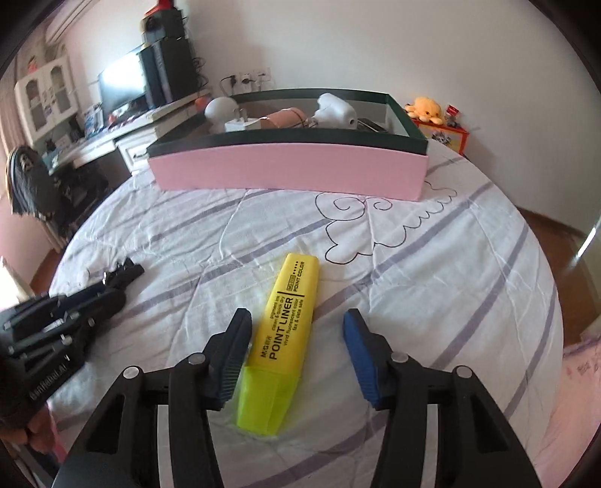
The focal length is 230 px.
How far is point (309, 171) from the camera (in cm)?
18.7
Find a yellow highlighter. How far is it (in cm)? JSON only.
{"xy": [272, 370], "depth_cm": 9.3}
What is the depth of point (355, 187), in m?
0.188
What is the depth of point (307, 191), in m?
0.201
